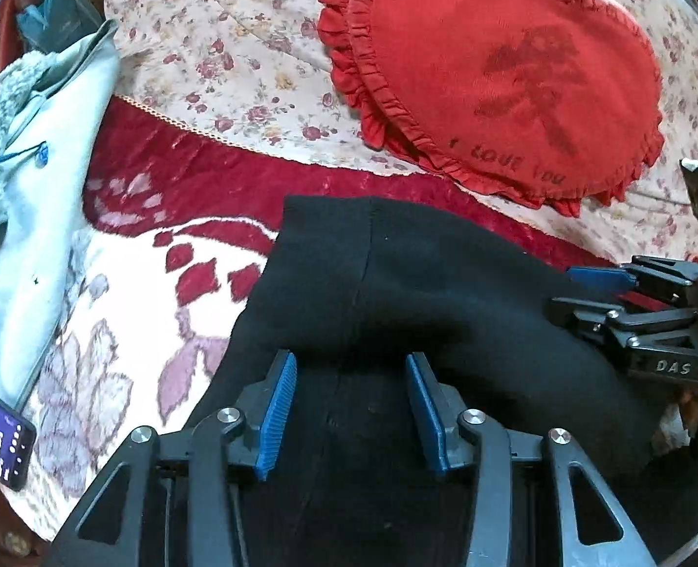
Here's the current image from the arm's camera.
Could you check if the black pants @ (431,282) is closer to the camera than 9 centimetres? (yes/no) No
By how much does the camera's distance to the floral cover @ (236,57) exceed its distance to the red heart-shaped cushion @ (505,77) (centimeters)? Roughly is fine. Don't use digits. Eleven centimetres
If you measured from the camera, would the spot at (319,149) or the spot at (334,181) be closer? The spot at (334,181)
